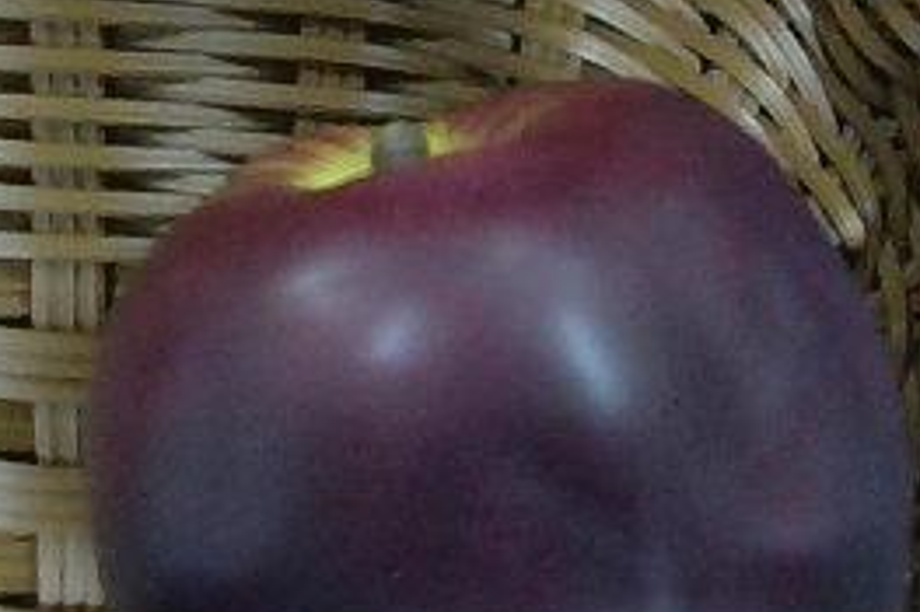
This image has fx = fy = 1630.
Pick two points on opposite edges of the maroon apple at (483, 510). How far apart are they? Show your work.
True size ≈ 8.4 cm
Edges: (96, 510), (907, 510)
Apparent size = 907 - 96 = 811 px
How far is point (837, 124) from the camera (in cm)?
22.3
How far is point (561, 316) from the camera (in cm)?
15.0
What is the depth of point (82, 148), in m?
0.198
